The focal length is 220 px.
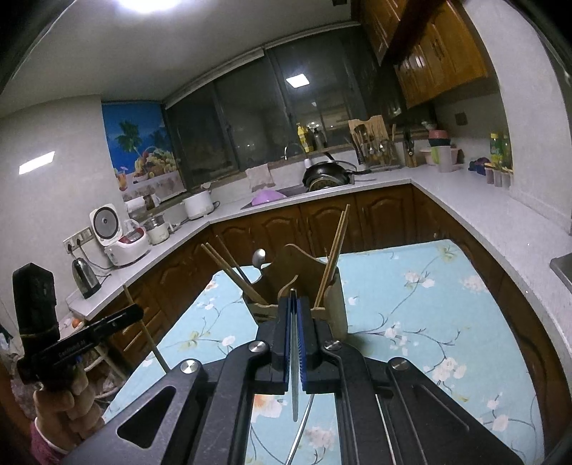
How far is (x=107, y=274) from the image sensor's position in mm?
945

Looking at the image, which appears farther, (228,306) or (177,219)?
(177,219)

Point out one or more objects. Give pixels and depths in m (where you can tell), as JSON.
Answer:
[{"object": "thin metal utensil", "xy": [294, 386]}, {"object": "rice cooker", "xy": [111, 229], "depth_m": 1.012}, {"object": "kettle", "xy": [84, 277]}]

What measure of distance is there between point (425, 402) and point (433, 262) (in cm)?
48.8

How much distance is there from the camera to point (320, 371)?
0.068m

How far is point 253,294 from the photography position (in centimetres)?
32.9

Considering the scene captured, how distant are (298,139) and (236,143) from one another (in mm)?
625

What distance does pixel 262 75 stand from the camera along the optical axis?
1.664m

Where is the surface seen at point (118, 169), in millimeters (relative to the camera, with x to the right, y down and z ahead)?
(-1329, -587, 1244)

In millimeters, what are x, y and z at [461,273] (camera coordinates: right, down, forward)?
(372, 63, 365)

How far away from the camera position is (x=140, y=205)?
133.9cm

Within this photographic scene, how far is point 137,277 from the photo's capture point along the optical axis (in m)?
0.880

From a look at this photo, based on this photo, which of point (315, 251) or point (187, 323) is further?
point (315, 251)

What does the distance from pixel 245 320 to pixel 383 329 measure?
292 millimetres

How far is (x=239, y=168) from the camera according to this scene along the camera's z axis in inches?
82.16

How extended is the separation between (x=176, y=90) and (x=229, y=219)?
5.452 ft

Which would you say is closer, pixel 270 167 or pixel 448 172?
pixel 448 172

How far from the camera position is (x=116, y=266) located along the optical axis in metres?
1.014
